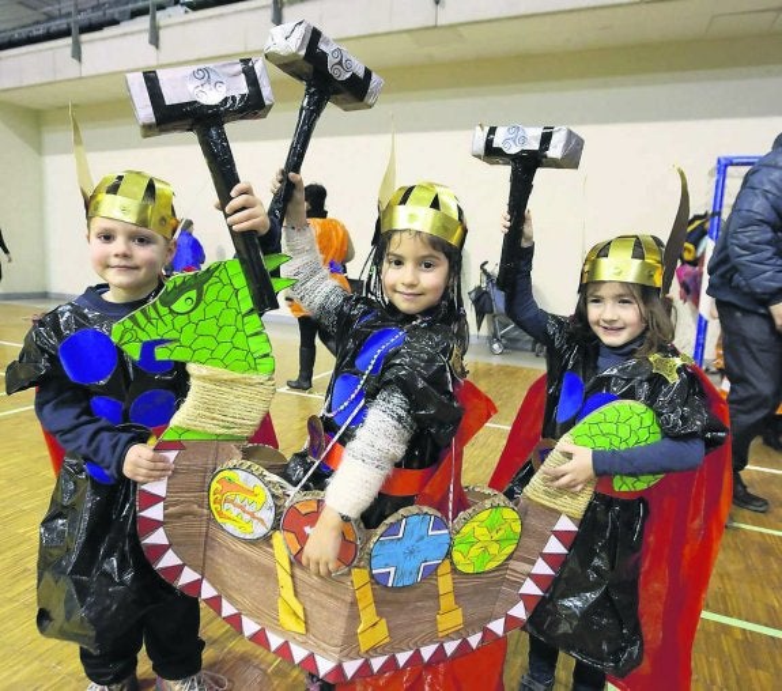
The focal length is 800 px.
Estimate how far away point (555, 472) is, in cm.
149.0
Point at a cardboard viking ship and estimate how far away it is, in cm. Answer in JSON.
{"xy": [271, 525], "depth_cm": 142.7}
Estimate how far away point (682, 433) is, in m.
1.568
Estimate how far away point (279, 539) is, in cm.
142.6
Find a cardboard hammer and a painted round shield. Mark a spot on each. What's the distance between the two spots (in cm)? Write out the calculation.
Cardboard hammer: at (207, 121), depth ~ 133.8 cm
Painted round shield: at (484, 535), depth ~ 146.7 cm
Offset in the image plane ~ 87.1 cm
Depth offset = 146.7 - 133.8 = 12.9 cm
Total distance = sqrt(offset in the image plane**2 + depth offset**2) = sqrt(87.1**2 + 12.9**2) = 88.1 cm
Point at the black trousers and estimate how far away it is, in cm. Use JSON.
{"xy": [750, 374], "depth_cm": 265.2}
